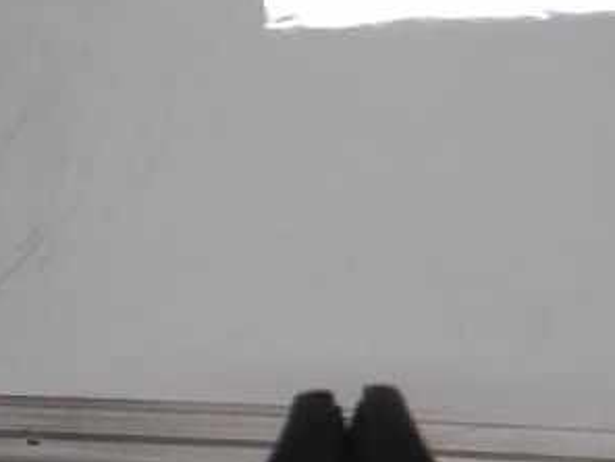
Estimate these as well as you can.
how about the spot at (264, 286), is it farther than 20 centimeters from the camera
Write 1 for yes and 0 for no. 1
What is the distance between the spot at (9, 190) and the spot at (431, 55), measured point to point? I need it in centimetres. Straight line: 12.9 centimeters.
Give me the depth of the spot at (431, 55). I need it in centimetres. Around 28.8 centimeters.
